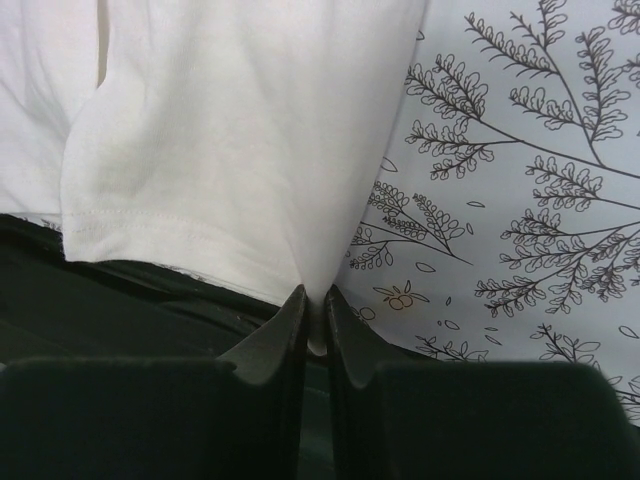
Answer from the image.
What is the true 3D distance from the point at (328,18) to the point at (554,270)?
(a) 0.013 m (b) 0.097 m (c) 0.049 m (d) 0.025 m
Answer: b
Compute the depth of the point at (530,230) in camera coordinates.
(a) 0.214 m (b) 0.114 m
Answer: b
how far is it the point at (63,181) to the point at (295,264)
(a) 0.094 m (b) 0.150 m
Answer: a
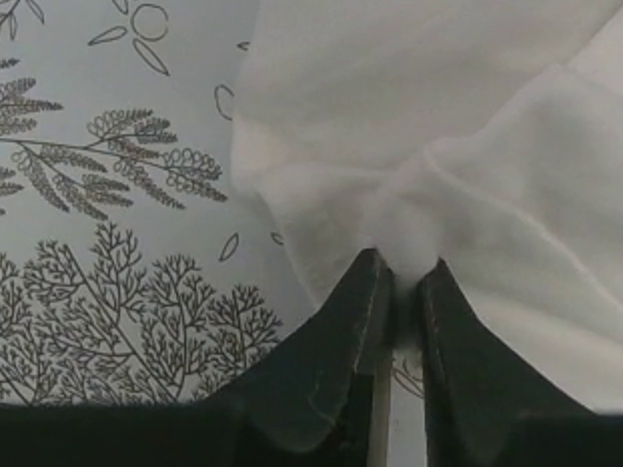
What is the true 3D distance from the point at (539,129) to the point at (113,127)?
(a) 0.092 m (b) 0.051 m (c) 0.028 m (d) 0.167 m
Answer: a
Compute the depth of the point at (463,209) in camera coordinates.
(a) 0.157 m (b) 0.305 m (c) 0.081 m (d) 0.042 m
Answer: a
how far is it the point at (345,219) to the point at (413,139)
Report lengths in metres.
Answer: 0.022 m
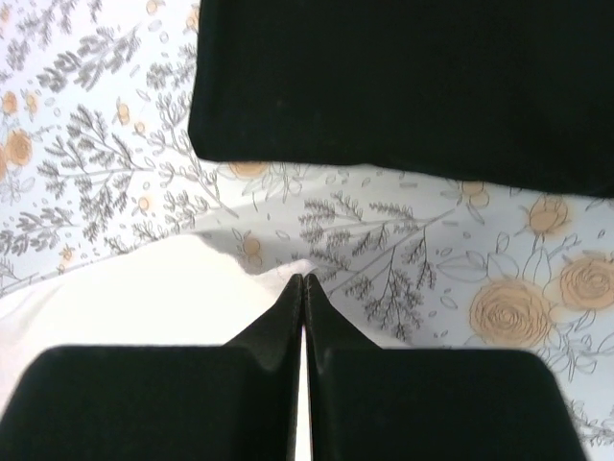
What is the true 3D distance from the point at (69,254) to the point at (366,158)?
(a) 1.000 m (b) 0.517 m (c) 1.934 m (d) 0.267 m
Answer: d
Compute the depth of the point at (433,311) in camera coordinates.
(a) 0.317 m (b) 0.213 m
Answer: b
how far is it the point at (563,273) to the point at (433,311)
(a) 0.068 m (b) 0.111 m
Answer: a
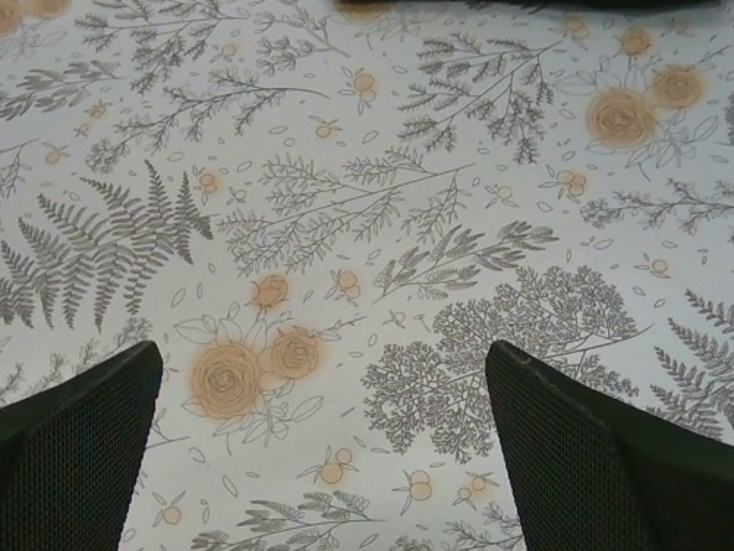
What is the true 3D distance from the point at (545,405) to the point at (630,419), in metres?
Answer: 0.018 m
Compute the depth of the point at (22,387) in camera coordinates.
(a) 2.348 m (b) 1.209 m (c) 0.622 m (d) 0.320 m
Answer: d
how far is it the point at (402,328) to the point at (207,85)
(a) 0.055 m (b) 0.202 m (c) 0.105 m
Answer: b
